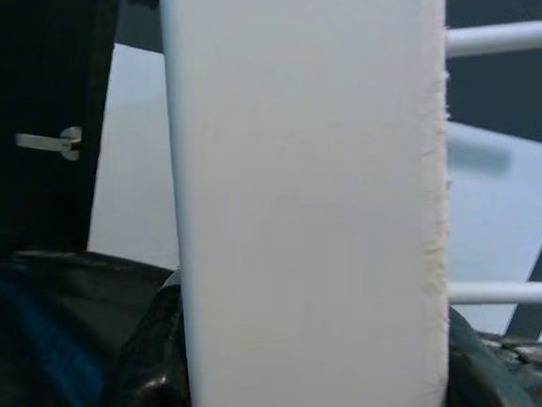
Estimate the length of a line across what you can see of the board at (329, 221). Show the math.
Real size ≈ 4.1 cm
Edges: (177, 223), (445, 221)
Apparent size = √((445 − 177)² + (223 − 221)²) = 268 px
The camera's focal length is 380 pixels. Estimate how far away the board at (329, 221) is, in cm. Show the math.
Depth = focal length × real size ÷ apparent size = 380 × 4.1 ÷ 268 = 5.8 cm
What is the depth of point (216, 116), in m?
0.058
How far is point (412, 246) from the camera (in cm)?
5.8
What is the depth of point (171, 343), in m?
0.063
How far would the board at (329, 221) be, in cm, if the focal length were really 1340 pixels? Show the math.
Depth = focal length × real size ÷ apparent size = 1340 × 4.1 ÷ 268 = 20.5 cm
